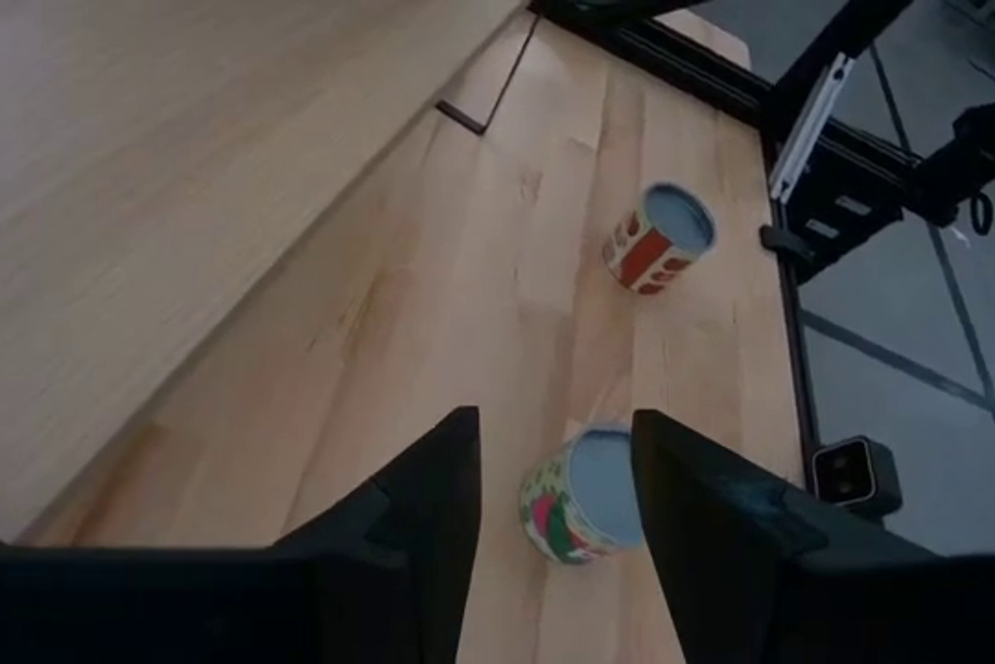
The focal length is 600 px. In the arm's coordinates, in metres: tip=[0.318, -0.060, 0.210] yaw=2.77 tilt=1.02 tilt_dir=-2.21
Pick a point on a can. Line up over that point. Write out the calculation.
Can: pixel (662, 238)
Spot straight below the gripper: (349, 633)
Error right in the picture ~ 0.165 m
Error up in the picture ~ 0.250 m
Picture right, in the arm's axes = (cos(yaw), sin(yaw)) = (cos(2.77), sin(2.77)) = (-0.932, 0.363)
Picture up, in the arm's axes = (-sin(yaw), cos(yaw)) = (-0.363, -0.932)
Move = error right * picture right + error up * picture up = 0.165 * (-0.932, 0.363) + 0.250 * (-0.363, -0.932) = (-0.245, -0.173) m
Target = tip + move = (0.318, -0.060) + (-0.245, -0.173) = (0.073, -0.233) m
Length of the move = sqrt((-0.245)**2 + (-0.173)**2) = 0.300 m
Lined up to begin with (within 0.02 m)? 0.300 >= 0.02, so no
